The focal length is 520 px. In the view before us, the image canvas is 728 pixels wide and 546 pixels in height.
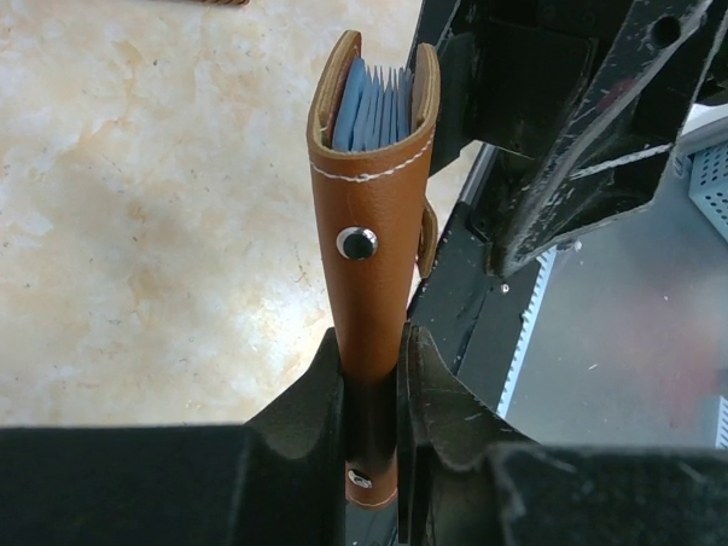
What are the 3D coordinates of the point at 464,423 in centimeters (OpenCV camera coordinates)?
(1.6, 2.4, 8.3)

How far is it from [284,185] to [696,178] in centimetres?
65.1

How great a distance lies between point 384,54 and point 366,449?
0.44 metres

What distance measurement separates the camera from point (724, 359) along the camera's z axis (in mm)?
698

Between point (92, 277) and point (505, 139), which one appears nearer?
point (505, 139)

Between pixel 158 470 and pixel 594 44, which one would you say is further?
pixel 594 44

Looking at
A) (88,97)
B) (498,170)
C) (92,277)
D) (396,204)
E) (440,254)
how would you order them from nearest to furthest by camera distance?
(396,204)
(92,277)
(88,97)
(440,254)
(498,170)

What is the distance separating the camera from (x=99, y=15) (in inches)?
13.96

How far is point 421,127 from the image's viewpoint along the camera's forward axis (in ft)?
0.29

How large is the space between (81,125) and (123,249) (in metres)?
0.08

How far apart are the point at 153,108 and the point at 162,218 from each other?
7.8cm

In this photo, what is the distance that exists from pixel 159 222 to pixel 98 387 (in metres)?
0.11

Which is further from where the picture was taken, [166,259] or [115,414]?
[166,259]

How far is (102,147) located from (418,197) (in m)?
0.31

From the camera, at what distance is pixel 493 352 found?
0.47m

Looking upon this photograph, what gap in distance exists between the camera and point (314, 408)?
0.292 ft

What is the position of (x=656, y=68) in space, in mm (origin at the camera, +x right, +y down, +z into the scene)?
(83, -58, 143)

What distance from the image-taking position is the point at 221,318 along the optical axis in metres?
0.35

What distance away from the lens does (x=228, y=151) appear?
38.3 cm

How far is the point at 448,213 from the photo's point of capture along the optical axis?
487 millimetres

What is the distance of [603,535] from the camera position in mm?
31

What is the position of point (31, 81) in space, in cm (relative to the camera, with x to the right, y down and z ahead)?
(-20.4, -11.7, 32.4)

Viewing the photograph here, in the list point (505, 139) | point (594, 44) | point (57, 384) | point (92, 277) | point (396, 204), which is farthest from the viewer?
point (92, 277)
